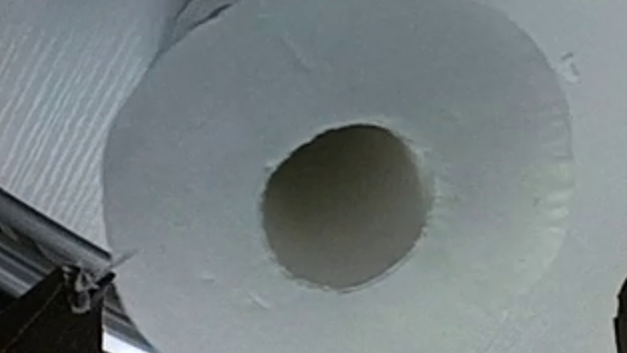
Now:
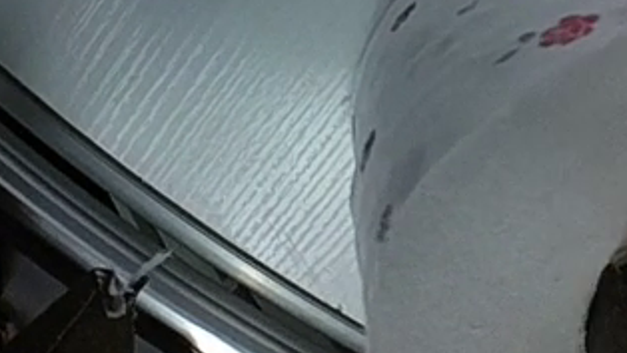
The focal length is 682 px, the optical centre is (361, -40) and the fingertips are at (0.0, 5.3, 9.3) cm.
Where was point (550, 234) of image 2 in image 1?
[214, 152]
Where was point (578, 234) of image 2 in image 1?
[234, 151]
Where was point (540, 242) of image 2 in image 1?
[208, 158]
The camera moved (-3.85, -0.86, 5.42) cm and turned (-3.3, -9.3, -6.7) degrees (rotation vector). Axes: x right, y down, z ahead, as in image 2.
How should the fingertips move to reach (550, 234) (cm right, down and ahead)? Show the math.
Same point in image 1: (214, 152)
Lens distortion: too large to triangulate
Depth ≈ 8.7 cm
Right of the camera ≈ 2.6 cm
Down from the camera ≈ 3.8 cm
From the fingertips = (right, down, depth) − fingertips = (2.6, 3.8, 8.7) − (0.0, 5.3, 9.3) = (2.6, -1.5, -0.6) cm
Between the fingers? maybe
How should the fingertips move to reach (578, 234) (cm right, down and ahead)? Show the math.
Same point in image 1: (234, 151)
Lens distortion: too large to triangulate
Depth ≈ 8.7 cm
Right of the camera ≈ 3.0 cm
Down from the camera ≈ 3.8 cm
From the fingertips = (right, down, depth) − fingertips = (3.0, 3.8, 8.7) − (0.0, 5.3, 9.3) = (3.0, -1.5, -0.6) cm
Between the fingers? maybe
